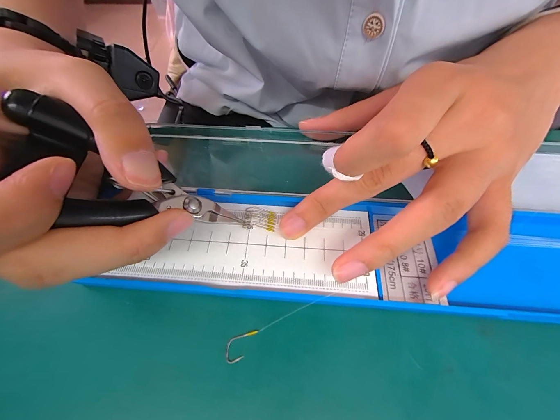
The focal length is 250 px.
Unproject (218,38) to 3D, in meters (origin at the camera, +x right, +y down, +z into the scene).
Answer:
(-0.043, -0.121, 0.176)

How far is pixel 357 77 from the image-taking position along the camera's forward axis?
0.16 meters

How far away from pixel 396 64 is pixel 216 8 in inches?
4.90

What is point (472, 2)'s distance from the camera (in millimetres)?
140

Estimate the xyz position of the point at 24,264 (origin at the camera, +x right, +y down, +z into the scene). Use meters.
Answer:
(-0.077, 0.017, 0.075)

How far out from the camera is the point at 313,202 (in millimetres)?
127

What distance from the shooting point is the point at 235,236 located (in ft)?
0.44

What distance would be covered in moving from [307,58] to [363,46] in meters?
0.03

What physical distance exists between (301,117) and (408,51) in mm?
115

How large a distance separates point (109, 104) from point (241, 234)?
8.0 centimetres

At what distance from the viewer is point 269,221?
0.14m

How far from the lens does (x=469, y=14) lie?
0.14 m

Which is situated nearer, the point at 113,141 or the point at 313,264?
the point at 113,141

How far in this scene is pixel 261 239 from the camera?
0.13 metres

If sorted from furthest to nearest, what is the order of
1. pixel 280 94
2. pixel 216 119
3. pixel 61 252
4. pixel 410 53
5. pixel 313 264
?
pixel 216 119, pixel 280 94, pixel 410 53, pixel 313 264, pixel 61 252

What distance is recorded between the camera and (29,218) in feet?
0.23

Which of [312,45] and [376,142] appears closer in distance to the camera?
[376,142]

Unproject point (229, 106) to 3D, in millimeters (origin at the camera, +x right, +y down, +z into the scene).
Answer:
(-51, -104, 250)

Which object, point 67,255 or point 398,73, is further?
point 398,73

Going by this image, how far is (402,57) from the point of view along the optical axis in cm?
14.8

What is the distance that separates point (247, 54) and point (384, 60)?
100 mm

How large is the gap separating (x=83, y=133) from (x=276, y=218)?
94mm

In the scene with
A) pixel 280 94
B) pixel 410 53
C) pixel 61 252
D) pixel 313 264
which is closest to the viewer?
pixel 61 252
